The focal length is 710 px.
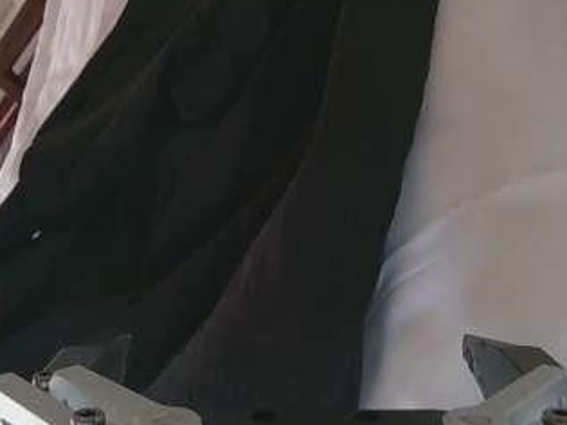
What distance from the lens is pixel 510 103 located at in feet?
0.856

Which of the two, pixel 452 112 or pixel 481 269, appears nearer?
pixel 481 269

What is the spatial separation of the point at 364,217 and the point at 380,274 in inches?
1.08

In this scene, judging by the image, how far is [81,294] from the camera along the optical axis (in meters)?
0.425

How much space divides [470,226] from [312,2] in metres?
0.188

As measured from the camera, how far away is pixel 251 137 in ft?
1.196

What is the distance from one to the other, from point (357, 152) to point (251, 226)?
73 mm

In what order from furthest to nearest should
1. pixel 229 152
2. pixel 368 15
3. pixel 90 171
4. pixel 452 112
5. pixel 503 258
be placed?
pixel 90 171, pixel 229 152, pixel 368 15, pixel 452 112, pixel 503 258

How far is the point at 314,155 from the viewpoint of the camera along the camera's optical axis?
32.5cm

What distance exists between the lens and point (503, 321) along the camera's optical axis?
229 millimetres

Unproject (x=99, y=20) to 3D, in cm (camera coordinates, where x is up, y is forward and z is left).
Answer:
(21.3, 77.0, 20.4)

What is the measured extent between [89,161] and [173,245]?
9.9 cm

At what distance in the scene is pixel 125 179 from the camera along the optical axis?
1.413 ft

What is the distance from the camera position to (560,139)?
240mm

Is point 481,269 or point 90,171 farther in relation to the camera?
point 90,171

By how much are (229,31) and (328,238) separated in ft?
0.560

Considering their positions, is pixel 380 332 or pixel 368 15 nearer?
pixel 380 332

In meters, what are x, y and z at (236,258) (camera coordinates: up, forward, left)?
(-0.023, 0.353, 0.024)

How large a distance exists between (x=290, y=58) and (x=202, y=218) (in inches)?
3.78

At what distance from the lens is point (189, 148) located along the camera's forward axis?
0.409m

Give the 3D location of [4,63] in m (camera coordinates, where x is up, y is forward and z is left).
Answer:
(0.391, 1.816, 0.734)

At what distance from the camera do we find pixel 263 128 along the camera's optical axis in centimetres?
36.2

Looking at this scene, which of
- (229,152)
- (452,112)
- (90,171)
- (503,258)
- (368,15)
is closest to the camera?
(503,258)
